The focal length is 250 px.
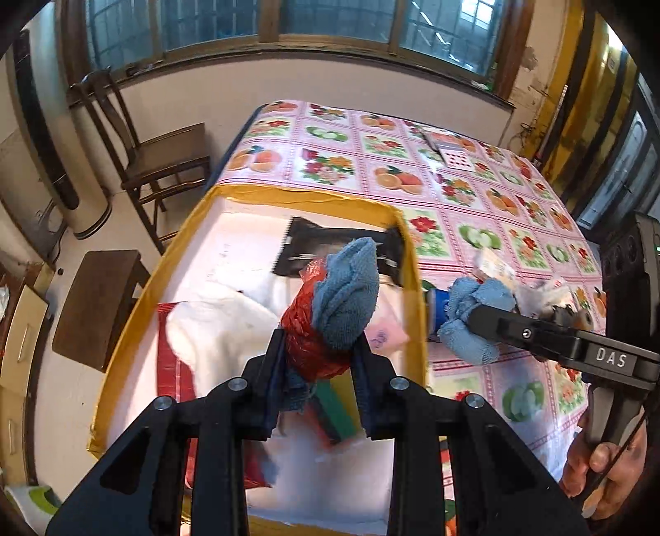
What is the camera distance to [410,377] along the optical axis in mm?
174

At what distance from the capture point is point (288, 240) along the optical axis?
260 mm

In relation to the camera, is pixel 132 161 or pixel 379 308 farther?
pixel 132 161

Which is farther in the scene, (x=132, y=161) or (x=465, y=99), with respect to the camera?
(x=465, y=99)

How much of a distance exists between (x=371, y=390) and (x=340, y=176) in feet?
1.183

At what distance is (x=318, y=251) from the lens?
236 mm

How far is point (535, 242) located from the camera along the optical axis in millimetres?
355

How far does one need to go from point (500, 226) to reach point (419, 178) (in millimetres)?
172

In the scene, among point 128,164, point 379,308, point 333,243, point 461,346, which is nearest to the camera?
point 461,346

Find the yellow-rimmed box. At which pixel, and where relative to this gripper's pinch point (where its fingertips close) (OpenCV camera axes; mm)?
[413, 264], offset (89, -40, 94)

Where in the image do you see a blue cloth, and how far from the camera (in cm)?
(347, 297), 9.8 cm

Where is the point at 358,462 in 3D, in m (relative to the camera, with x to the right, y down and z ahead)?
(0.032, 0.150, 0.155)

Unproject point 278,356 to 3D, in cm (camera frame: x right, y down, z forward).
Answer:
(-1.6, 3.6, 10.0)

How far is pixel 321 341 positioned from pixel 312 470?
0.415ft

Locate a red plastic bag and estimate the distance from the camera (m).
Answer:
(309,342), 0.106 m

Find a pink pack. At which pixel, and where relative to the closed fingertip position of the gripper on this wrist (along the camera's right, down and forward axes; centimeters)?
(388, 334), offset (5.7, 1.7, 6.4)

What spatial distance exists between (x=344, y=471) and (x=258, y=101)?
1409mm

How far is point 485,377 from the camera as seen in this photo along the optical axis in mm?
215

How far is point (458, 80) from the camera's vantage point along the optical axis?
2.941 feet

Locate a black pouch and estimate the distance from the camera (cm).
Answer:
[314, 248], 23.9 cm

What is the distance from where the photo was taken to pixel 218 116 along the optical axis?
43.93 inches

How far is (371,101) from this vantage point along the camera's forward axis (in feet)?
3.523
